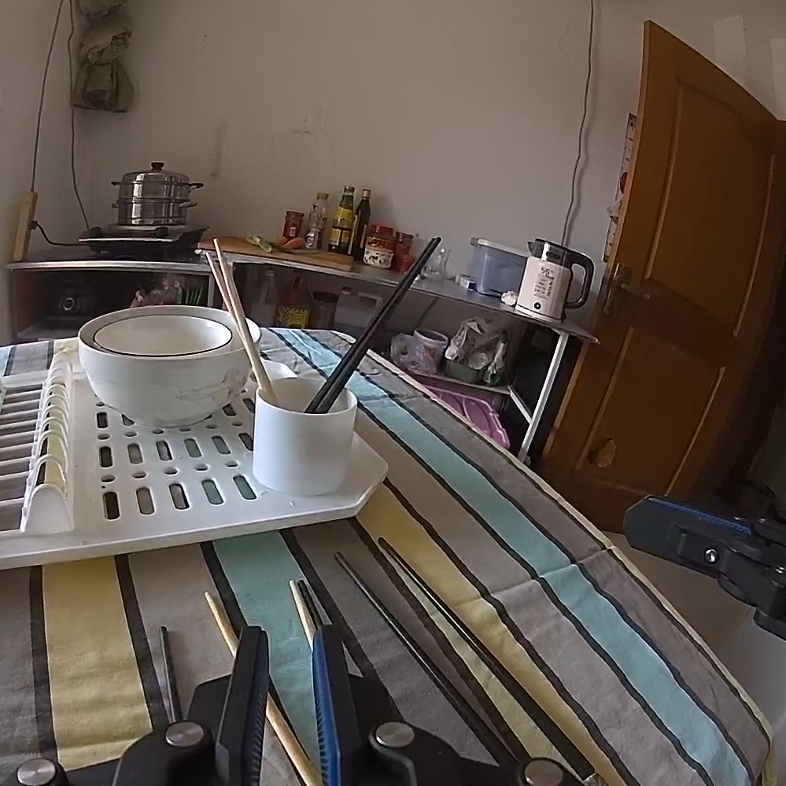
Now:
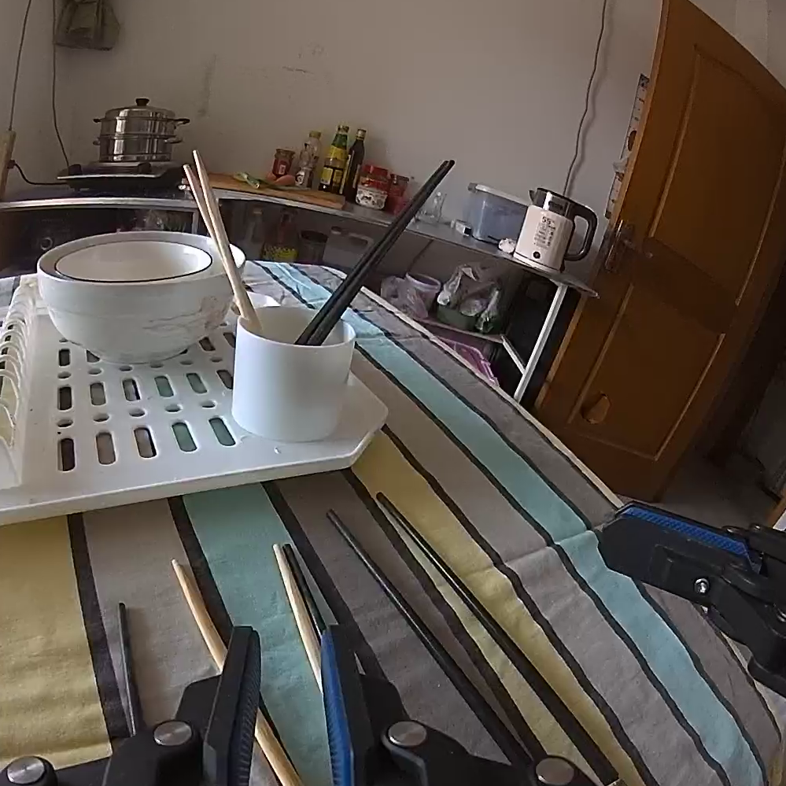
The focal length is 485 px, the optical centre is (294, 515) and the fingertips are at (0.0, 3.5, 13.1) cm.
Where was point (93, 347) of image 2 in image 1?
[127, 411]
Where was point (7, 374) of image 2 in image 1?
[55, 434]
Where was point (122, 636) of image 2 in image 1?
[164, 653]
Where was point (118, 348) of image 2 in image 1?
[152, 413]
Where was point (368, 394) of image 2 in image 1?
[371, 452]
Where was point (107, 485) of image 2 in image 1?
[148, 531]
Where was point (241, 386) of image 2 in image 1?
[260, 449]
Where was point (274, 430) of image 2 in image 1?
[289, 486]
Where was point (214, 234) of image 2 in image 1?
[232, 309]
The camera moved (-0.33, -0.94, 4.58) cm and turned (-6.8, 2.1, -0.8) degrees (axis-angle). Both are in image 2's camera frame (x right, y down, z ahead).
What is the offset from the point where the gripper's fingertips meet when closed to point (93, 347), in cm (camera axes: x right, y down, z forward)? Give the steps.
Match in image 1: (127, 411)
Lens distortion: too large to triangulate
Estimated depth ≈ 29.9 cm
Right of the camera ≈ -13.9 cm
Down from the camera ≈ -11.6 cm
Offset = (right, down, depth) - fingertips = (-13.9, -11.6, 29.9) - (0.0, 3.5, 13.1) = (-13.9, -15.1, 16.8) cm
Is that point where the fingertips would close? no
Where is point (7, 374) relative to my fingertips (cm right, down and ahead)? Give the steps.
Match in image 1: (55, 434)
Lens distortion: too large to triangulate
Estimated depth ≈ 26.1 cm
Right of the camera ≈ -18.4 cm
Down from the camera ≈ -9.0 cm
Offset = (right, down, depth) - fingertips = (-18.4, -9.0, 26.1) - (0.0, 3.5, 13.1) = (-18.4, -12.5, 13.0) cm
Is that point where the fingertips would close? no
